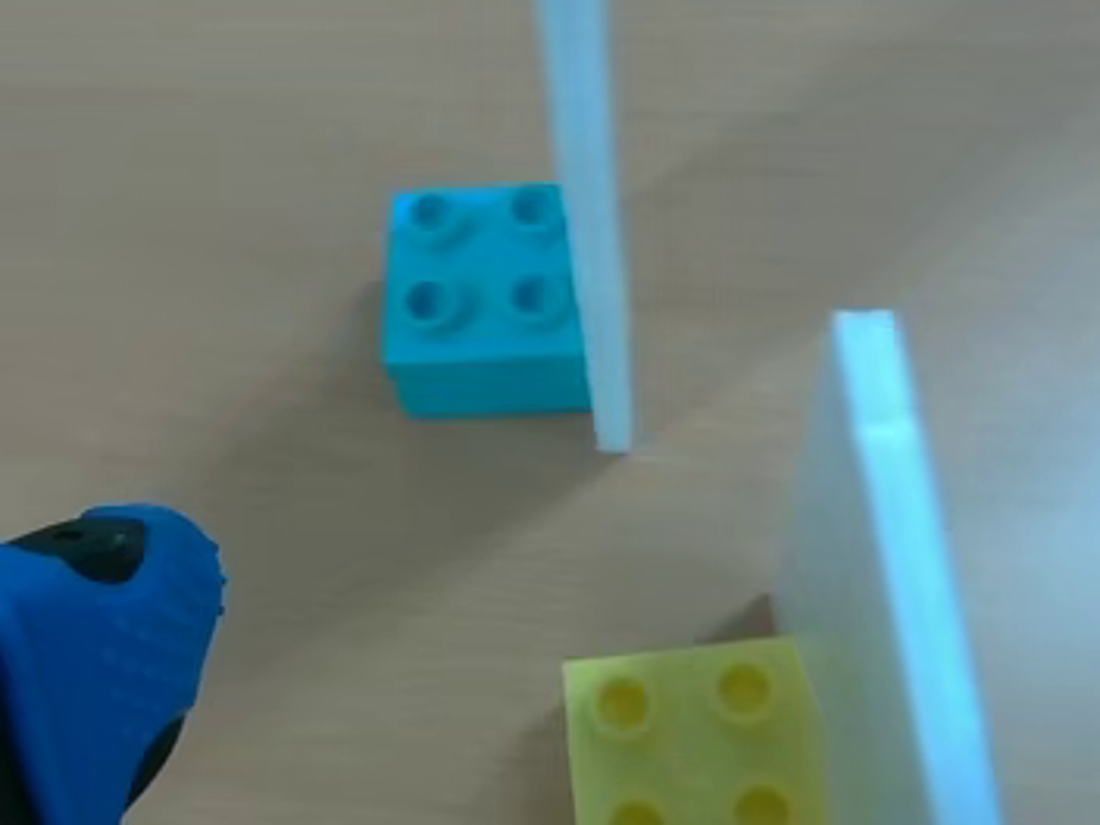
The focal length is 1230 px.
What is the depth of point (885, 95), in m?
0.219
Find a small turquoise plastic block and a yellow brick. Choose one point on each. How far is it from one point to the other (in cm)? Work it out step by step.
Small turquoise plastic block: pixel (479, 342), depth ≈ 18.8 cm
Yellow brick: pixel (695, 745), depth ≈ 16.3 cm
Offset across the image ≈ 6.5 cm
Depth offset = 18.8 - 16.3 = 2.5 cm
Straight-line distance = sqrt(offset across the image^2 + depth offset^2) = sqrt(6.5^2 + 2.5^2) = 7.0 cm
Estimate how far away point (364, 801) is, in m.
0.181
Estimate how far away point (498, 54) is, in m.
0.226
